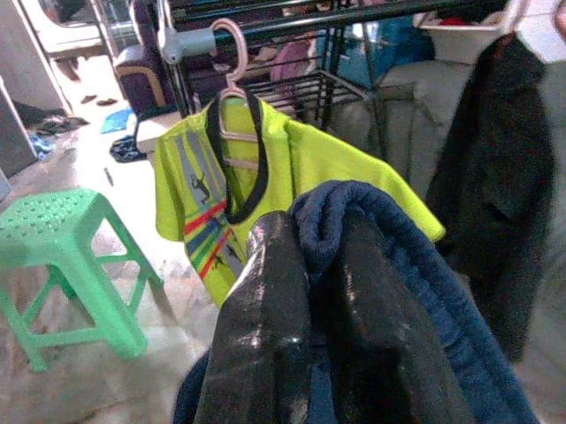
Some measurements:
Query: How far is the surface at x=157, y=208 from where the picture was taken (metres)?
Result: 0.591 m
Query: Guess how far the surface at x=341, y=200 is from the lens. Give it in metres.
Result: 0.083 m
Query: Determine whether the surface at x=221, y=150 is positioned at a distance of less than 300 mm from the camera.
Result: No
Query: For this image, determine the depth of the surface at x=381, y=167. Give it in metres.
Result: 0.363 m
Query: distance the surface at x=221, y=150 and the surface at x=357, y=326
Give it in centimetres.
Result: 43.3 cm
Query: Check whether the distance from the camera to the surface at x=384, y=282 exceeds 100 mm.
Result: No
